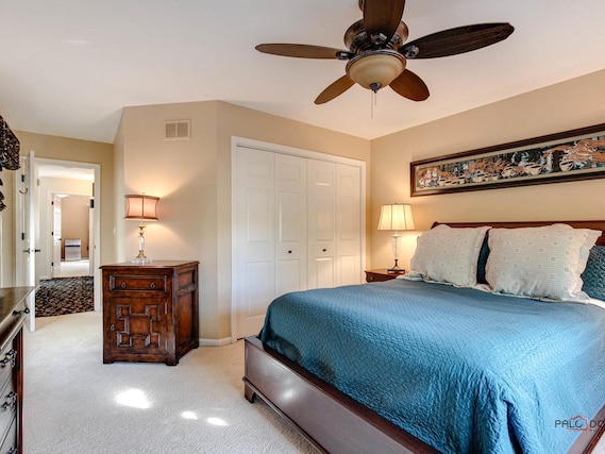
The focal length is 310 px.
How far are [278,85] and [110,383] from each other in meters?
2.76

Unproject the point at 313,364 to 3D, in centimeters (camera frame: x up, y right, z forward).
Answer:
(-73, 6, 165)

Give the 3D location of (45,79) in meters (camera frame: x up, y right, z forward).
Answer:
(1.26, -2.18, 2.76)

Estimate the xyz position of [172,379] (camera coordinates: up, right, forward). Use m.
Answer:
(-1.19, -1.01, 2.48)

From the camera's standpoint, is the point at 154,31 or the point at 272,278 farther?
the point at 272,278

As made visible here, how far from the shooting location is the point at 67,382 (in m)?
2.47

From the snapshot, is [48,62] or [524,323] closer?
[524,323]

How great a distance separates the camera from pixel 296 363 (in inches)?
69.6

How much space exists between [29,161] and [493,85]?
15.9 ft

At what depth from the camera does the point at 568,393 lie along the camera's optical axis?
1.22 m

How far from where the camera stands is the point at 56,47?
2261 millimetres

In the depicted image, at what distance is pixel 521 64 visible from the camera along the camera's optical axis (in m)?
2.30

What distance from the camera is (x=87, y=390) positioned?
233 cm

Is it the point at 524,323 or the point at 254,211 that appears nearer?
the point at 524,323

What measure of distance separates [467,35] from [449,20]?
19.9 inches

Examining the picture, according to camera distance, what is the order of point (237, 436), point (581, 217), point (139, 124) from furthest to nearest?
point (139, 124), point (581, 217), point (237, 436)

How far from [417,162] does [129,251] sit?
3.33 meters

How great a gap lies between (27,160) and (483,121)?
4958 mm

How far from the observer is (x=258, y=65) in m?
2.44

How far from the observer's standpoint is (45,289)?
6197 mm

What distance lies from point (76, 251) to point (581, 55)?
42.6 ft

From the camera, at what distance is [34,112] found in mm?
3505

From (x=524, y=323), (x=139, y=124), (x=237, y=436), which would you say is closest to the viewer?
(x=524, y=323)
